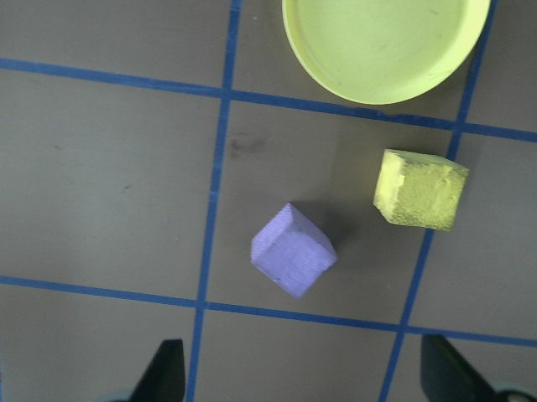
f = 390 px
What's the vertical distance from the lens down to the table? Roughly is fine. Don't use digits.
Sixteen inches.
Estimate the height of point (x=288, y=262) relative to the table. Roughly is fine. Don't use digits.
Two inches.
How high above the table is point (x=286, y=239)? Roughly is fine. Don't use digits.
Two inches.
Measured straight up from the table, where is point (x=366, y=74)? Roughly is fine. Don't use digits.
Zero inches.
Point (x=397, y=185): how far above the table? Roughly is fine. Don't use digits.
Two inches.
